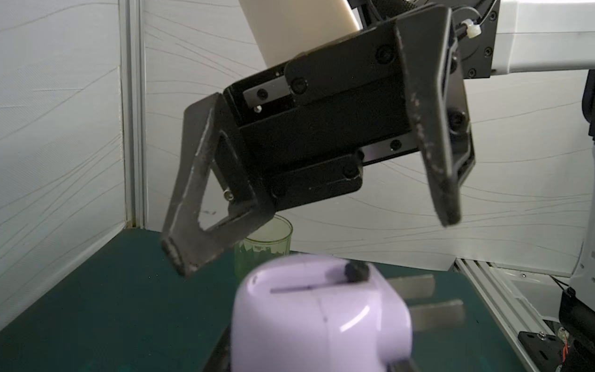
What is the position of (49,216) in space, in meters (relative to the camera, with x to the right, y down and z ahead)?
(-0.386, 0.042, 0.518)

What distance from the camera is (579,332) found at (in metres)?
0.41

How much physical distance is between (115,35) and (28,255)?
0.38 metres

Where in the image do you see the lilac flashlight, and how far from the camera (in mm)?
(317, 331), 73 mm

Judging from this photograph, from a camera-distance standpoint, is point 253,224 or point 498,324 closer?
point 253,224

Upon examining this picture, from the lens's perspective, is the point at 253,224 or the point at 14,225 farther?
the point at 14,225

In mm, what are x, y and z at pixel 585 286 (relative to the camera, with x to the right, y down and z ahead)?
(368, 119, 390)

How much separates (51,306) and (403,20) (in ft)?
1.89

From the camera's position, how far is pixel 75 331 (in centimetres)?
45.2

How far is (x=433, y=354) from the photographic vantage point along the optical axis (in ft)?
1.61

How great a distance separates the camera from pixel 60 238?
54.6 cm

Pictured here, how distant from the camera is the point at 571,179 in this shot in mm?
644

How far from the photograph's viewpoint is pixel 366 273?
0.09m

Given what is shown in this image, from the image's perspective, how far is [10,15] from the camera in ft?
1.33

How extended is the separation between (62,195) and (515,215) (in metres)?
0.88

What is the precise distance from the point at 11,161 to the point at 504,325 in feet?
2.65

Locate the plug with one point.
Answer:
(435,314)

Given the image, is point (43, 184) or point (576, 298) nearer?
point (576, 298)

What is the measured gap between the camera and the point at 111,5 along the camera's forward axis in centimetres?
57.3
